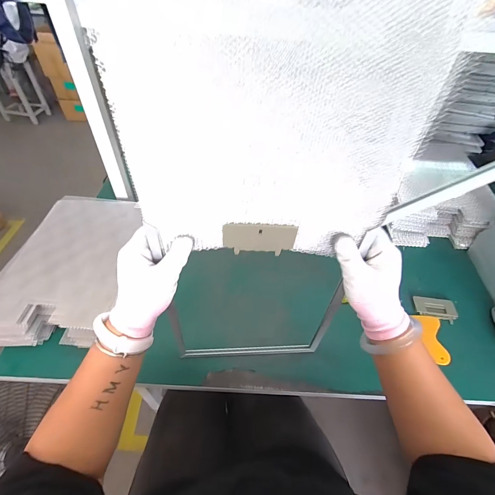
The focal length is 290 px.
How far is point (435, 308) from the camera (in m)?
0.63
